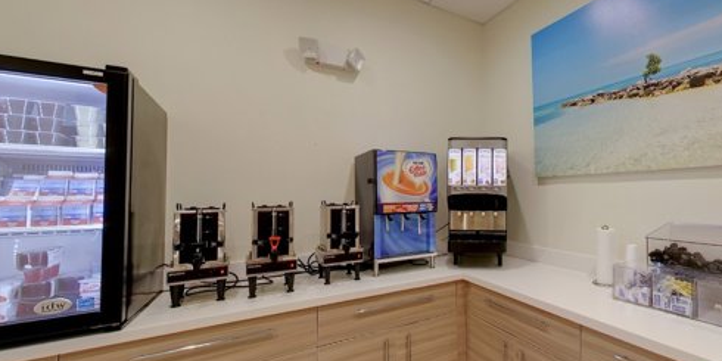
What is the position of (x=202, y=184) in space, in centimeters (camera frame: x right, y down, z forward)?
(-71, 4, 197)

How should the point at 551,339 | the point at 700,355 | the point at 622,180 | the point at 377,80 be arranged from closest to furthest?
the point at 700,355 → the point at 551,339 → the point at 622,180 → the point at 377,80

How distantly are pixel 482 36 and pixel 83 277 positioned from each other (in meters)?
2.64

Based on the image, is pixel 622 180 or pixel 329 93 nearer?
pixel 622 180

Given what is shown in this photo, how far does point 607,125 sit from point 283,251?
1.72 metres

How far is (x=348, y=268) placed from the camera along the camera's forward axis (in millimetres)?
1884

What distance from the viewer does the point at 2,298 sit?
133cm

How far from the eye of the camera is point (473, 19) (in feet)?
8.26

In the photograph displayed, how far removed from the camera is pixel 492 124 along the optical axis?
2.40 metres

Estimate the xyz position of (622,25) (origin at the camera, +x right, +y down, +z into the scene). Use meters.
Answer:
(1.32, -0.78, 1.45)

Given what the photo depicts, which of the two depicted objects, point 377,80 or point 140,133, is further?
point 377,80

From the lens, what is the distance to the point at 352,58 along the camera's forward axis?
216 centimetres

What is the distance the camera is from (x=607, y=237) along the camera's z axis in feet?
4.40

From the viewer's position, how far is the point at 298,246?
208cm

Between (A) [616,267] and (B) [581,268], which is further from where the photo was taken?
(B) [581,268]

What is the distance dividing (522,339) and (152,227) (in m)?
1.67

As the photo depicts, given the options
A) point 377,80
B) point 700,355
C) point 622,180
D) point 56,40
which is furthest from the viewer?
point 377,80

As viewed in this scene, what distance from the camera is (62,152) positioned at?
142 centimetres

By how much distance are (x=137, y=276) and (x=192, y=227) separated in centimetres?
24

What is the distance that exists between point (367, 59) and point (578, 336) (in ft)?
6.39

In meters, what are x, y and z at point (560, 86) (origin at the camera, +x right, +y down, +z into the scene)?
(1.19, -0.56, 1.77)

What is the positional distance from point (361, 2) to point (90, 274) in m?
1.92

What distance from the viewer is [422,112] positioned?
238cm
